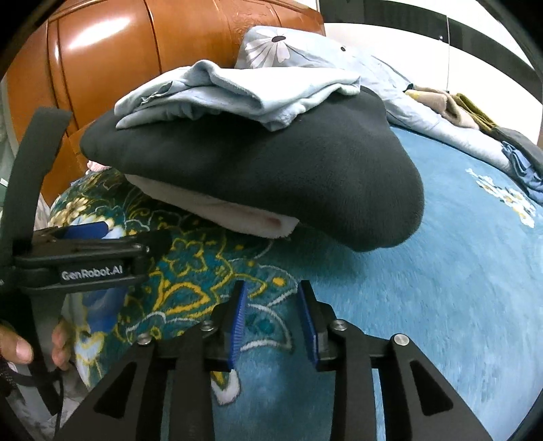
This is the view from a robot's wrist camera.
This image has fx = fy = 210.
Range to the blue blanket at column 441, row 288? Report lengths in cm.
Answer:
12.7 cm
